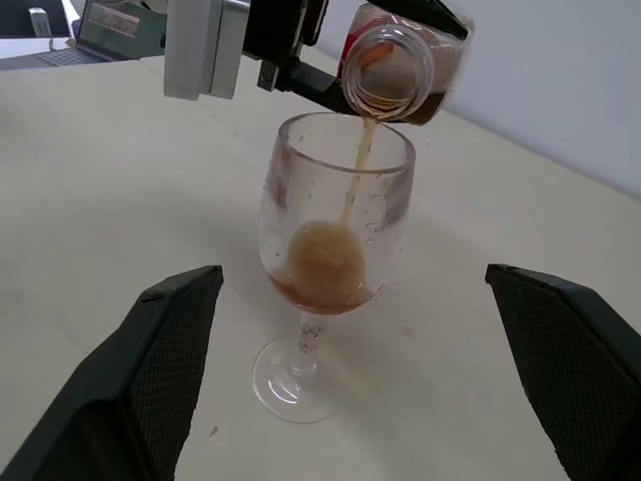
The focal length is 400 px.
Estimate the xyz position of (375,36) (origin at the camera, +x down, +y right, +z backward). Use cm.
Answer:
(-8.4, 2.4, -15.7)

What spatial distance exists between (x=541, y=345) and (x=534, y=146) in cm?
69.9

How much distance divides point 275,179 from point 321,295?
0.184 feet

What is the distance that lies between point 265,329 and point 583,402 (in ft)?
0.82

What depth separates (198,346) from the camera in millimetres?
87

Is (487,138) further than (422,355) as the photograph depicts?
Yes

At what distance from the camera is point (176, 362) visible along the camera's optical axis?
74mm

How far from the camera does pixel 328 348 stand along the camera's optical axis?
0.30 m

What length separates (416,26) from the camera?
0.16 m

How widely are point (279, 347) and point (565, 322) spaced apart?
23.7 centimetres

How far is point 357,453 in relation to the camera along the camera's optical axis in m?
0.24

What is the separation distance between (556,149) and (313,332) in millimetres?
622

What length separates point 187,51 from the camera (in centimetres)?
14.1

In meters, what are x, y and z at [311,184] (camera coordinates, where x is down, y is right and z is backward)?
(-0.024, -0.002, -0.158)

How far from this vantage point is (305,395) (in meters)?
0.27

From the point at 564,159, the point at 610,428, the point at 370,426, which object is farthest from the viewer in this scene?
the point at 564,159

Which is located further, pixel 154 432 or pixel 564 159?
pixel 564 159

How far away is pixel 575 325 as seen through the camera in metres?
0.07

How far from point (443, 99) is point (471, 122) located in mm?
602

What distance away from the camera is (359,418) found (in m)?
0.26

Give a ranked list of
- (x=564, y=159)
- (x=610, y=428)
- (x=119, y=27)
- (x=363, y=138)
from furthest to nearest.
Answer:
(x=119, y=27) > (x=564, y=159) > (x=363, y=138) > (x=610, y=428)

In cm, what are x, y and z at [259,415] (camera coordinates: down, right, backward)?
(10.9, -3.6, -25.0)

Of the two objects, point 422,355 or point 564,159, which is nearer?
point 422,355
